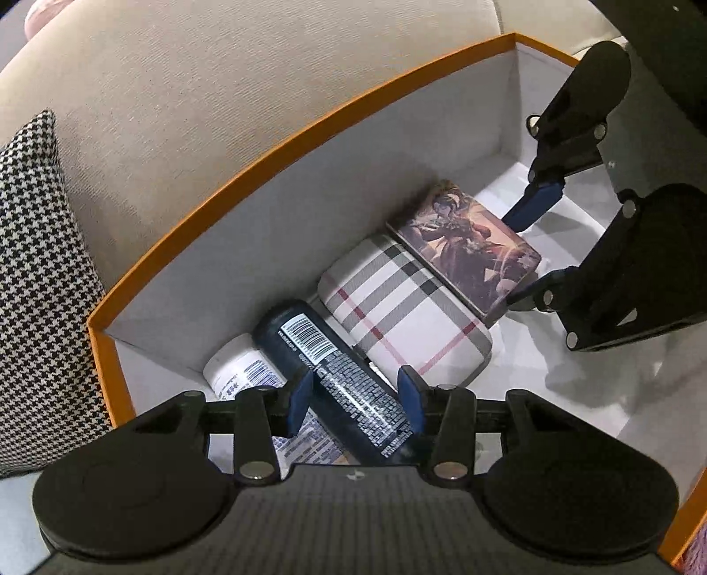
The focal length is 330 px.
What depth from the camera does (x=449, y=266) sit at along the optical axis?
0.574 ft

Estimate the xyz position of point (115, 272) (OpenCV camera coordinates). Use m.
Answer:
(-0.202, -0.020, 0.226)

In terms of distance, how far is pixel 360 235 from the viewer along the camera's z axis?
196 mm

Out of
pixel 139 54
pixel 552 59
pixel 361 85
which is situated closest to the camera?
pixel 552 59

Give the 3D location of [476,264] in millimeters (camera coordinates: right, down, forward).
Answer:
(67, -18, 171)

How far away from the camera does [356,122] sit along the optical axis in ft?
0.457

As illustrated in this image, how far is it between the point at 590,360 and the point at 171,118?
32.2 centimetres

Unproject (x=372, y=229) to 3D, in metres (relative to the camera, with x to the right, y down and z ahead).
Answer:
(0.011, -0.040, 0.197)

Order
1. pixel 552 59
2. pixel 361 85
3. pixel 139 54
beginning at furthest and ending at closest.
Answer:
pixel 361 85 → pixel 139 54 → pixel 552 59

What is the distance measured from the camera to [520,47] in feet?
0.455

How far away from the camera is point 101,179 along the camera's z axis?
0.599 ft

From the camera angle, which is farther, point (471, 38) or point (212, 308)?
point (471, 38)

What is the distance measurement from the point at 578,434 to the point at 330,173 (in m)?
0.146

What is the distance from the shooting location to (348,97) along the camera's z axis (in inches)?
9.72

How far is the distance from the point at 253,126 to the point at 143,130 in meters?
0.087

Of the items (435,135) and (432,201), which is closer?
(435,135)

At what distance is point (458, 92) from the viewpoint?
0.511 feet

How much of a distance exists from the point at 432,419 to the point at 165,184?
24.1cm

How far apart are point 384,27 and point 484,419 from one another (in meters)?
0.305

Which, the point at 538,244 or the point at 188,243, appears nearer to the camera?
the point at 188,243

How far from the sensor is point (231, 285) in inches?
6.34

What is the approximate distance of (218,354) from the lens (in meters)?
0.183

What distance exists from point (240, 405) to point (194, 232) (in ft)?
0.266
